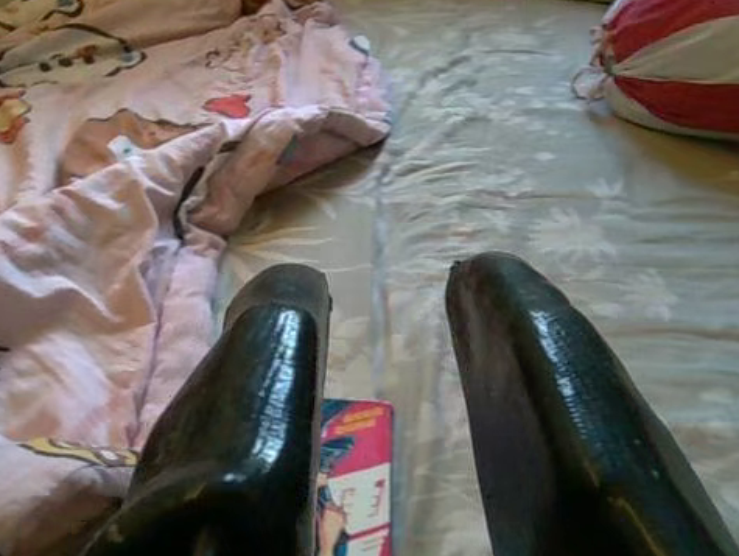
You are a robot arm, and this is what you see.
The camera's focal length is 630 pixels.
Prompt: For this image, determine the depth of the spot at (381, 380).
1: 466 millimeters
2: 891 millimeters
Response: 1

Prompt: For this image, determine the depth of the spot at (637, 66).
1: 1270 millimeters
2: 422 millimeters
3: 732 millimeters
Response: 3

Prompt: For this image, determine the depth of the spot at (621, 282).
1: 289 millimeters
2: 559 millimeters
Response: 2

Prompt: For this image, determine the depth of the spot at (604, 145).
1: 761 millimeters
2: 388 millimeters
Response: 1

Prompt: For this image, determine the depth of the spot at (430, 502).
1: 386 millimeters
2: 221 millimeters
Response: 1

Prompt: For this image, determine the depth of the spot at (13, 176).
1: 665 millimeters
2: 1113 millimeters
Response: 1

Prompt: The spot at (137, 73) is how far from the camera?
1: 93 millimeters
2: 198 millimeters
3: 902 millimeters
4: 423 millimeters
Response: 3

